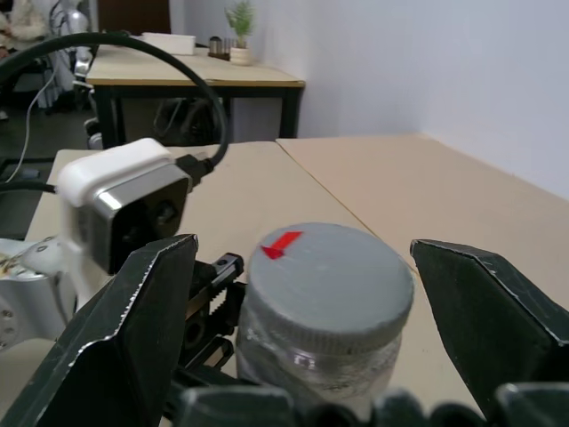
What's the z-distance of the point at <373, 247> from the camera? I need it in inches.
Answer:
Approx. 4.4in.
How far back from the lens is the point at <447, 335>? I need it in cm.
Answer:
Approx. 8.5cm.
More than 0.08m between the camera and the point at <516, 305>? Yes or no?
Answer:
No.
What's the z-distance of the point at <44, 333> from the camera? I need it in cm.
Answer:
Approx. 21.0cm.
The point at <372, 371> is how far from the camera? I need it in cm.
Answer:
Approx. 9.7cm.
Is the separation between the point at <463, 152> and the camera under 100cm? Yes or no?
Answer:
Yes.
